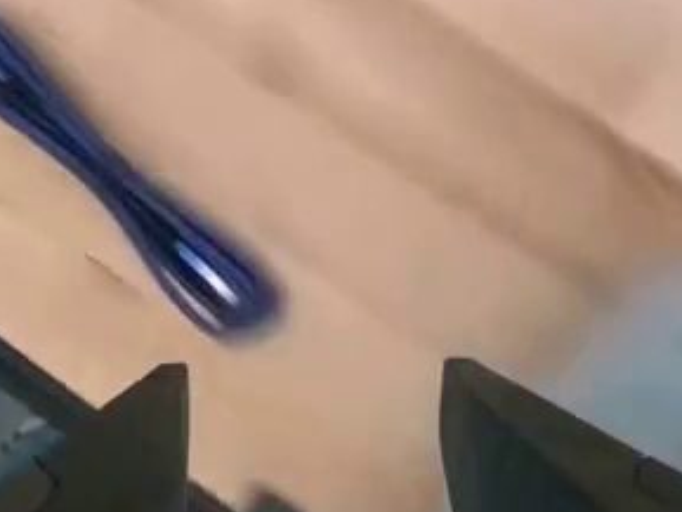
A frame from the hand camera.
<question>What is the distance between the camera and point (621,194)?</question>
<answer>0.254 m</answer>
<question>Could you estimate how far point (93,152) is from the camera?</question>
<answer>0.281 m</answer>
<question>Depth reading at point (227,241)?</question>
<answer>0.285 m</answer>
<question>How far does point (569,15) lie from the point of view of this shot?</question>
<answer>0.246 m</answer>
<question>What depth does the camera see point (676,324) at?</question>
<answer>0.254 m</answer>
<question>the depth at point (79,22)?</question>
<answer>0.279 m</answer>
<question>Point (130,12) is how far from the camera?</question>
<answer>0.274 m</answer>
